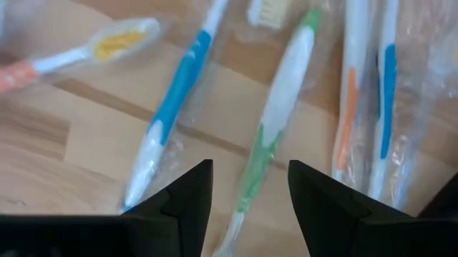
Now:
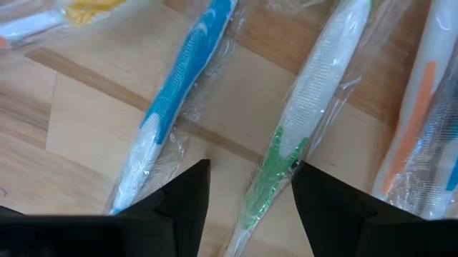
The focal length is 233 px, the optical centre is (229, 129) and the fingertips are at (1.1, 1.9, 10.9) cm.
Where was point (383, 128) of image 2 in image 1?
[331, 117]
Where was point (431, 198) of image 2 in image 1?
[372, 166]
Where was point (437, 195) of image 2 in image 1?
[376, 163]
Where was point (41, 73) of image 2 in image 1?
[64, 98]
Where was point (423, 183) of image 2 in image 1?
[362, 156]
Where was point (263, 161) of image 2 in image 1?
[250, 152]
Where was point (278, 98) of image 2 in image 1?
[253, 102]
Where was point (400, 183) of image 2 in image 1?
[348, 157]
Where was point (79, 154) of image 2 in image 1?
[93, 162]
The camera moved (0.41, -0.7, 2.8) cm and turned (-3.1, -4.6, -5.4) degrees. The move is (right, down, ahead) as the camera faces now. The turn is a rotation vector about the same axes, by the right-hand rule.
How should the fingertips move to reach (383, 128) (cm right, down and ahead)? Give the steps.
Match in image 1: (331, 117)
Lens distortion: small
With the camera's turn undone = (331, 117) rotated by (3.1, 4.6, 5.4) degrees = (356, 115)
Disparity in x = 356 - 383 = -27 px
Pixels from centre = 356 - 229 = 127 px
Depth = (focal length * move right - pixels from centre * move ahead) / disparity = (233 * 0.41 - 127 * 2.8) / (-27) = (95.53 - 355.6) / (-27) = -260.07 / (-27) = 9.6 cm
Right of the camera = (x - centre x) * depth / focal length = (383 - 229) * 9.6 / 233 = 6.3 cm
Down from the camera = (y - centre y) * depth / focal length = (128 - 129) * 9.6 / 233 = 0.0 cm
Offset = (right, down, depth) - fingertips = (6.3, 0.0, 9.6) - (1.1, 1.9, 10.9) = (5.2, -1.9, -1.3) cm
Between the fingers? no
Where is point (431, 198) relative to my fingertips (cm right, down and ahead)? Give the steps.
Match in image 1: (372, 166)
Lens distortion: small
With the camera's turn undone = (372, 166) rotated by (3.1, 4.6, 5.4) degrees = (394, 170)
Disparity in x = 394 - 431 = -37 px
Pixels from centre = 394 - 229 = 165 px
Depth = (focal length * move right - pixels from centre * move ahead) / disparity = (233 * 0.41 - 165 * 2.8) / (-37) = (95.53 - 462) / (-37) = -366.47 / (-37) = 9.9 cm
Right of the camera = (x - centre x) * depth / focal length = (431 - 229) * 9.9 / 233 = 8.6 cm
Down from the camera = (y - centre y) * depth / focal length = (198 - 129) * 9.9 / 233 = 2.9 cm
Offset = (right, down, depth) - fingertips = (8.6, 2.9, 9.9) - (1.1, 1.9, 10.9) = (7.5, 1.0, -1.0) cm
Between the fingers? no
